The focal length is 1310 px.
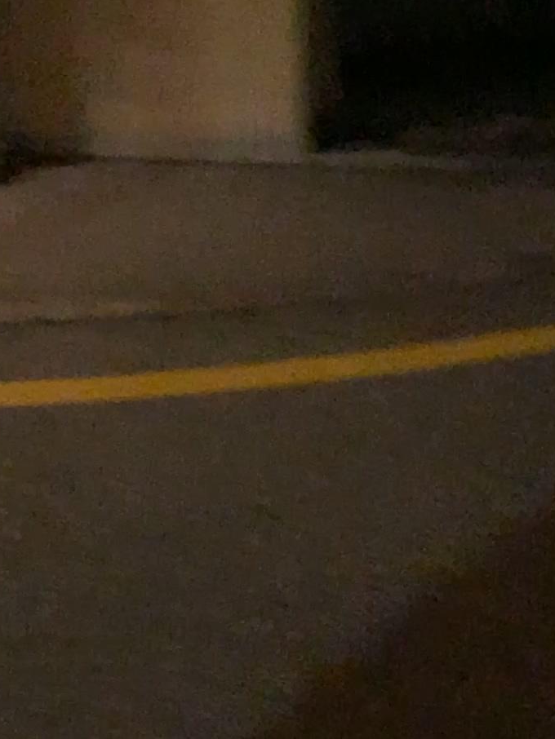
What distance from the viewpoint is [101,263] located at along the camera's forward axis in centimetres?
447

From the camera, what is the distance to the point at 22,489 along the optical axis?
3.05 meters

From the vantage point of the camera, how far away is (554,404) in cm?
353

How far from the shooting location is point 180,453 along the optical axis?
127 inches

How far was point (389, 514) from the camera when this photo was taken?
2.99 metres

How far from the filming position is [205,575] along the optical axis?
2.73 meters

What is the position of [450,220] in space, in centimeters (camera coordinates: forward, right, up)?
(493, 65, 56)

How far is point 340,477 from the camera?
3138mm

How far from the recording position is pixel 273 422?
3.41 m

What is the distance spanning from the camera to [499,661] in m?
2.49
